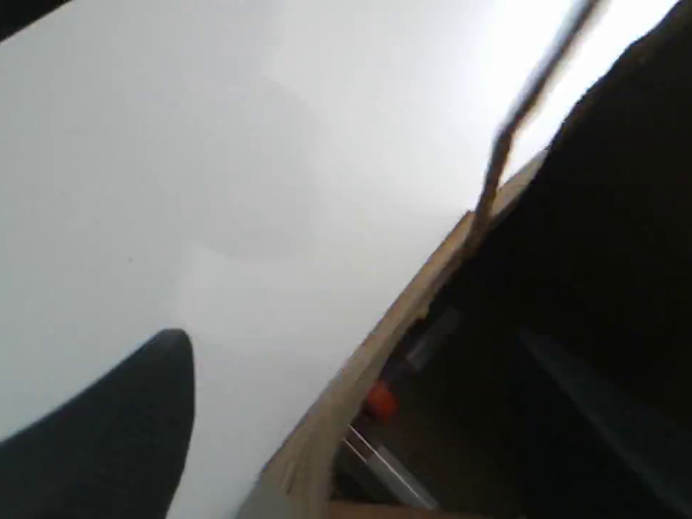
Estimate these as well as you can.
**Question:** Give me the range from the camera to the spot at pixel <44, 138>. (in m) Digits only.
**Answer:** 0.414

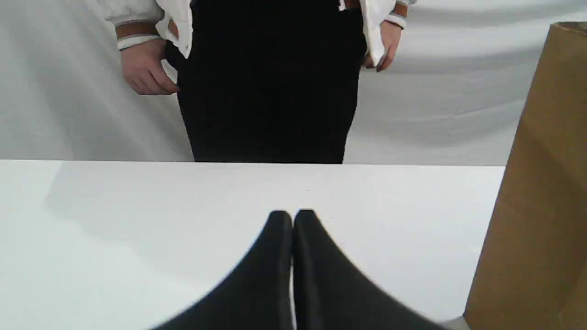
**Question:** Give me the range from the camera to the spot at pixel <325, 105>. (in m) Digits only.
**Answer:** 0.771

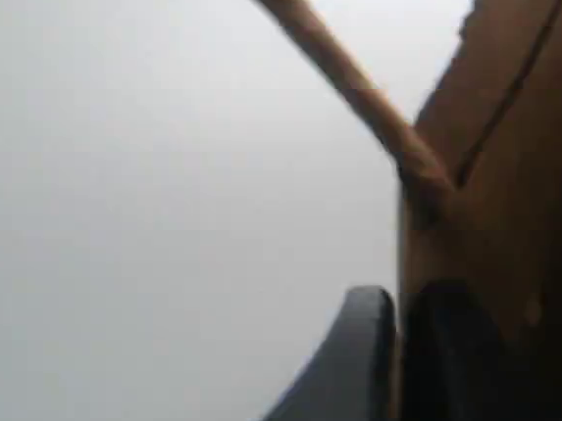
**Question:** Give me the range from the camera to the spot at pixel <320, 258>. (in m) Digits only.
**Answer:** 0.309

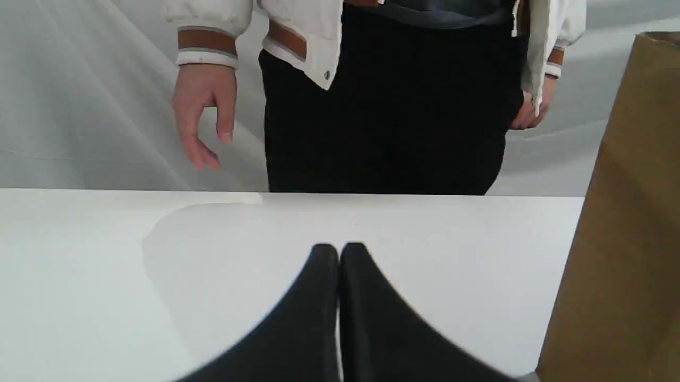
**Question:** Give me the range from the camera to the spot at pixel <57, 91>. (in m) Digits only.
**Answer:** 1.060

